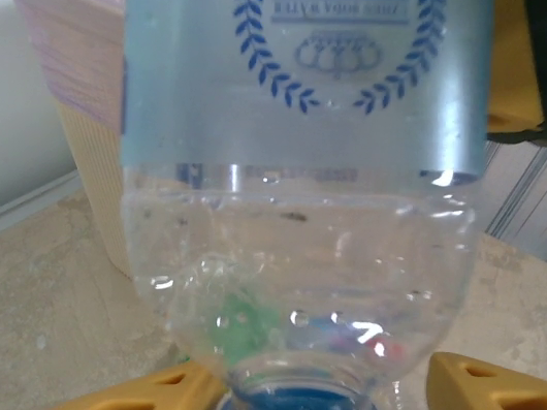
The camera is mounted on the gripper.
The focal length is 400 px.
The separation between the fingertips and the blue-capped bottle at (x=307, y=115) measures 2.3 inches.
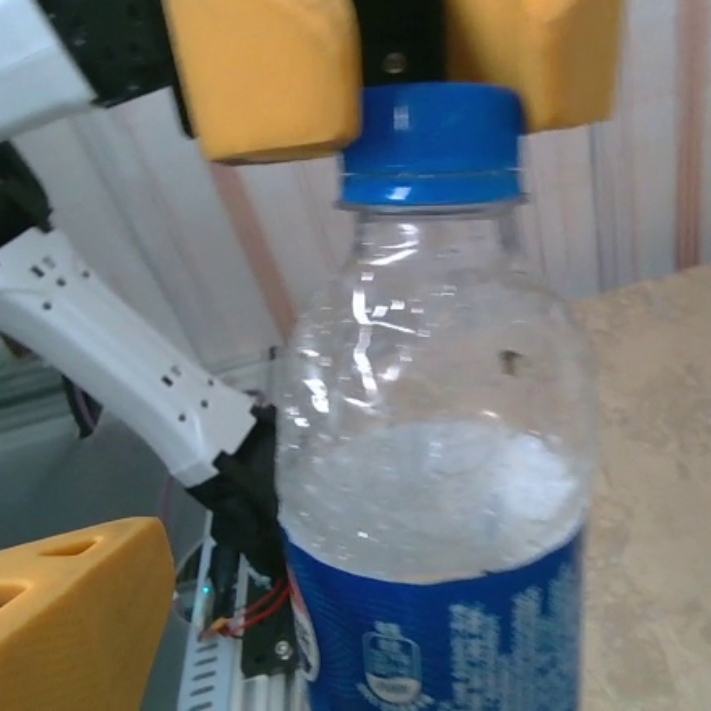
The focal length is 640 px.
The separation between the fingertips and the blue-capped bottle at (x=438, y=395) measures 0.9 inches.
